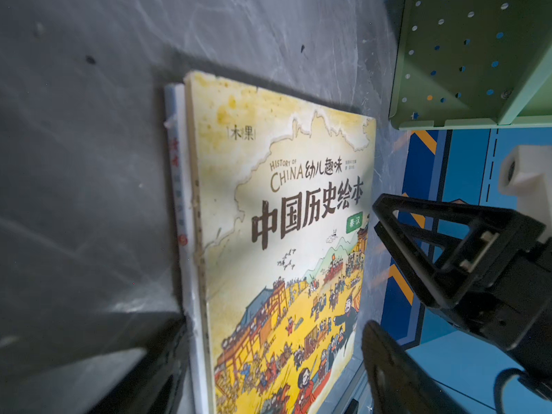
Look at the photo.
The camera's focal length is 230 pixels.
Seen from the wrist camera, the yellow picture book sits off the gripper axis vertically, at 5.4 centimeters up.
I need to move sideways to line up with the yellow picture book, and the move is 0.3 centimeters to the left.
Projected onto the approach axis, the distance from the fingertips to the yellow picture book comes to 5.3 centimeters.
